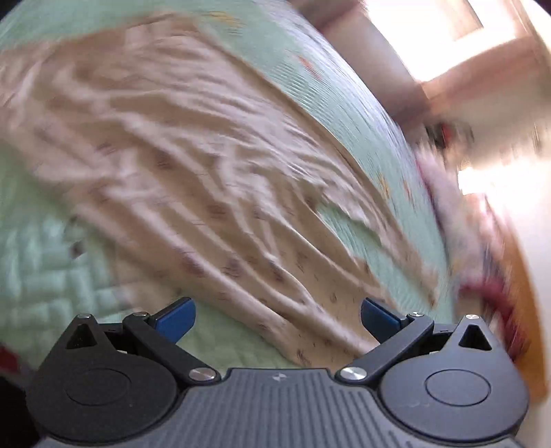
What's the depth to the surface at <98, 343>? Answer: Somewhere near 0.063 meters.
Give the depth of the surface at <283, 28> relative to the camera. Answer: Roughly 0.628 meters from the viewpoint.
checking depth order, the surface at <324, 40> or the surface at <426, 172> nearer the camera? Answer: It looks like the surface at <324, 40> is nearer.
